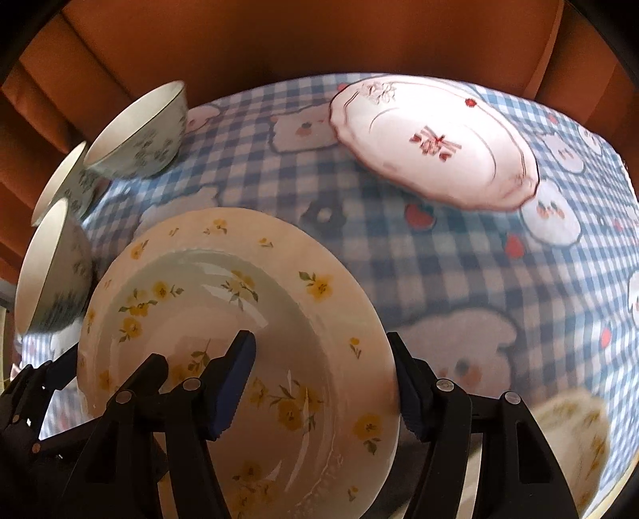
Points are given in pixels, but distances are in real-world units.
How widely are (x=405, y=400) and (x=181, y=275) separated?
0.425 ft

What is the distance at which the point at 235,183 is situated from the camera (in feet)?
0.591

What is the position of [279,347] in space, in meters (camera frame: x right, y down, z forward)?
(-0.018, 0.035, 0.113)

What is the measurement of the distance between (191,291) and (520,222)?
0.240 metres

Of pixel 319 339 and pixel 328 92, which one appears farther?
pixel 328 92

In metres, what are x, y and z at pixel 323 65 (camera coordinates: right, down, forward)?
(0.007, -0.257, 0.222)

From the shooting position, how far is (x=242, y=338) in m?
0.102

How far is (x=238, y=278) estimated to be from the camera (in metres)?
0.119

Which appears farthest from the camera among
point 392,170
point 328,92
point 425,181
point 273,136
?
point 328,92

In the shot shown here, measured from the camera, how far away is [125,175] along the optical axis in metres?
0.161

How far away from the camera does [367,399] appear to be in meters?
0.084

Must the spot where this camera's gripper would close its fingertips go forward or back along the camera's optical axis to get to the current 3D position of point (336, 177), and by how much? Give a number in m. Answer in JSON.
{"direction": "forward", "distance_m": 0.041}

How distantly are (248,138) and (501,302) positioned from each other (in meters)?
0.248

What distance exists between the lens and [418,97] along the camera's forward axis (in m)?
0.179

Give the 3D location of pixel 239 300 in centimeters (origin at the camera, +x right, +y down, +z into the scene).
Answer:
(-4.1, 1.4, 12.5)

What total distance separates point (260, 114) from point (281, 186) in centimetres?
11.9

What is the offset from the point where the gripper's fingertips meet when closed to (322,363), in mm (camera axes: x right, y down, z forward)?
(1, -1, -35)

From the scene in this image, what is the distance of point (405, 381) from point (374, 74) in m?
0.318

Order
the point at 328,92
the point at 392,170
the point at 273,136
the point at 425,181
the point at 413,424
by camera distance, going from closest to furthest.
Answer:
the point at 413,424 < the point at 392,170 < the point at 425,181 < the point at 273,136 < the point at 328,92

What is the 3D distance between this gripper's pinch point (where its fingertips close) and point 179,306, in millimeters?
87

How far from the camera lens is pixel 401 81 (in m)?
0.175

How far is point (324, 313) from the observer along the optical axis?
0.323 feet

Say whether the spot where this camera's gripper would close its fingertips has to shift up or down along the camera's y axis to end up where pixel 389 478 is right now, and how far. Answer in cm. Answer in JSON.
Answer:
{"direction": "down", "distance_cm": 7.6}

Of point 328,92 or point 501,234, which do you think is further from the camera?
point 328,92

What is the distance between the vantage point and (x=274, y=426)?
4.13 inches

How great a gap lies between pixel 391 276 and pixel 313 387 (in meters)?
0.076

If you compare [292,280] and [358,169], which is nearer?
[292,280]
